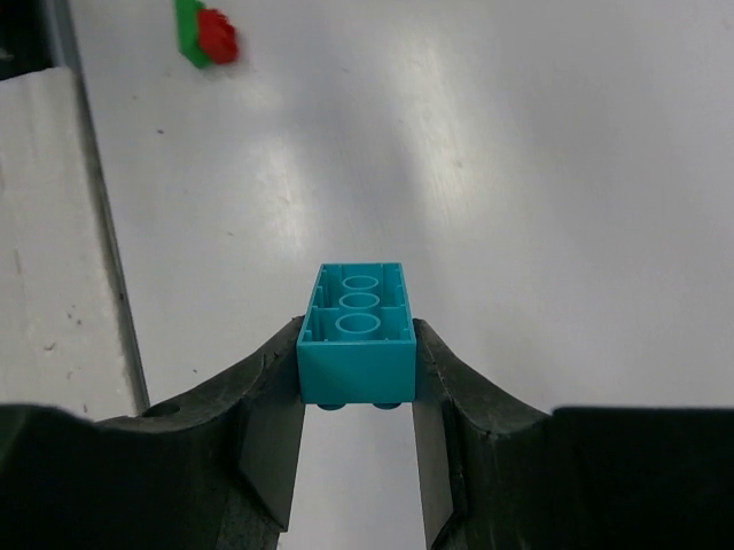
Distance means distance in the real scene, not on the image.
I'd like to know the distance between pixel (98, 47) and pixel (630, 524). approx. 54.0 cm
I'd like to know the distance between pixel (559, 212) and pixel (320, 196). approx. 20.1 cm
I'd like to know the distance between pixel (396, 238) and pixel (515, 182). approx. 10.9 cm
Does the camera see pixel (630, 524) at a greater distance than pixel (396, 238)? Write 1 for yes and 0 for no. 0
